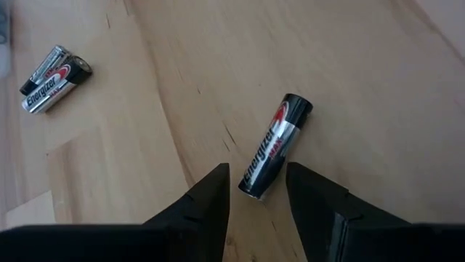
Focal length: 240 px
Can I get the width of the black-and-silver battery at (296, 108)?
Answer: 1.2 centimetres, roughly.
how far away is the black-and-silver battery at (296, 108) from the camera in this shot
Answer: Maybe 10.6 centimetres.
